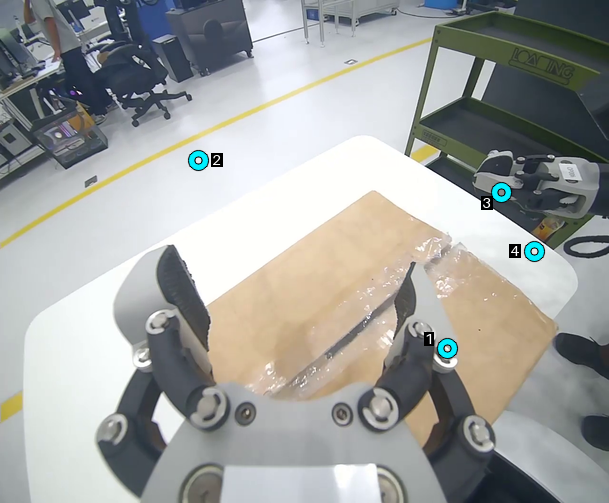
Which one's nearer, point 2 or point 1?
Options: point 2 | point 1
point 1
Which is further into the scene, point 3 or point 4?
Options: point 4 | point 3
point 4
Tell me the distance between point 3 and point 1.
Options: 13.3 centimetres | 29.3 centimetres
29.3 centimetres
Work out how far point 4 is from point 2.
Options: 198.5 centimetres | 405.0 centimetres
198.5 centimetres
